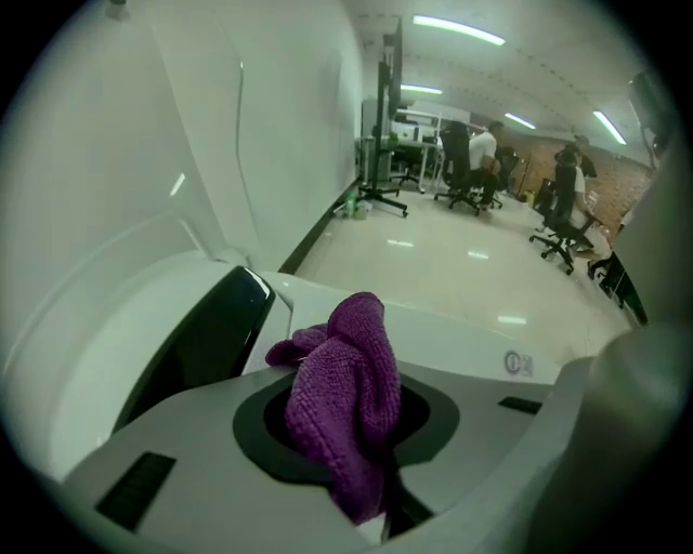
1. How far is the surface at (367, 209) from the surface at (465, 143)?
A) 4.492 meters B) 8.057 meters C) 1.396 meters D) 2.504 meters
C) 1.396 meters
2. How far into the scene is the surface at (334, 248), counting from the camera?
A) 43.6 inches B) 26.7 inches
A) 43.6 inches
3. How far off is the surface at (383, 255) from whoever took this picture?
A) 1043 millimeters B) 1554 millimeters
A) 1043 millimeters
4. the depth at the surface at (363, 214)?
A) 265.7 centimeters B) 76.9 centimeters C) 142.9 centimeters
C) 142.9 centimeters
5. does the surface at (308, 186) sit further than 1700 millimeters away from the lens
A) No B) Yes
A) No
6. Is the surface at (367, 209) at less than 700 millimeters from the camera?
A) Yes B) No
B) No
